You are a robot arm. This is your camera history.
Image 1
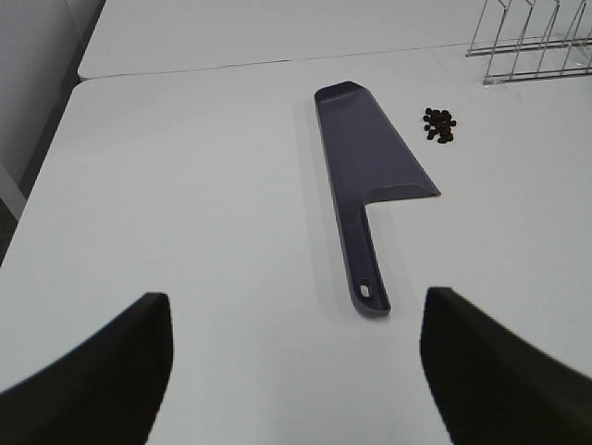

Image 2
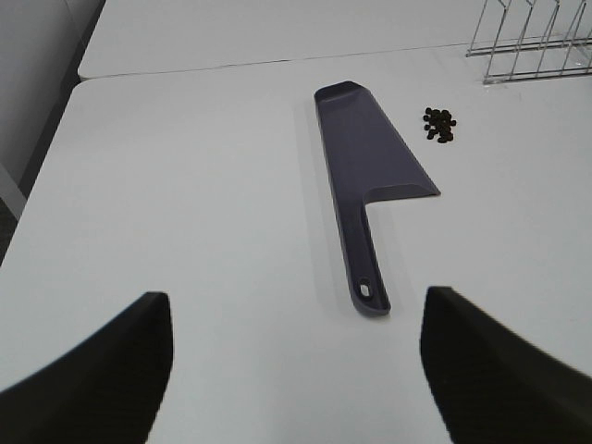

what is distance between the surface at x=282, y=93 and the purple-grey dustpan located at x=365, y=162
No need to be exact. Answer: About 17 cm
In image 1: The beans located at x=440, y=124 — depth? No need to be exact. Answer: About 56 cm
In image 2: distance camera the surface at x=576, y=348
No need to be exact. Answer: About 36 cm
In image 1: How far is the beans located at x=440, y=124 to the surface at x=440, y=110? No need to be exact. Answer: About 3 cm
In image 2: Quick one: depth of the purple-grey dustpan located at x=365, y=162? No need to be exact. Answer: About 52 cm
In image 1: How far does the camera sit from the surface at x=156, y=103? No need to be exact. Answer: About 62 cm
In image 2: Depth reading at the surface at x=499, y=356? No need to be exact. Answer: About 8 cm
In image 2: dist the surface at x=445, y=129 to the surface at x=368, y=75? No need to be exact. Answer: About 15 cm
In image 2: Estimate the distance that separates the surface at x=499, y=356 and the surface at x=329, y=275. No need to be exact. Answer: About 34 cm
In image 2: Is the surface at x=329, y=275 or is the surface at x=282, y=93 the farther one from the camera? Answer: The surface at x=282, y=93
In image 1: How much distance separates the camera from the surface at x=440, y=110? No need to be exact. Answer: About 58 cm
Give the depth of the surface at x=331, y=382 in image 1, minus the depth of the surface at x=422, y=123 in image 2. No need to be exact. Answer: -21 cm
